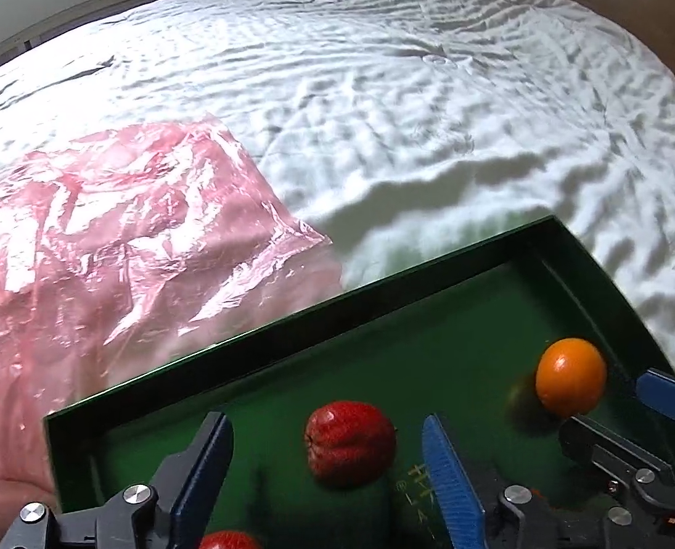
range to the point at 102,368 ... 154 mm
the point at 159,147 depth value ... 272 mm
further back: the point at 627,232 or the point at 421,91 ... The point at 421,91
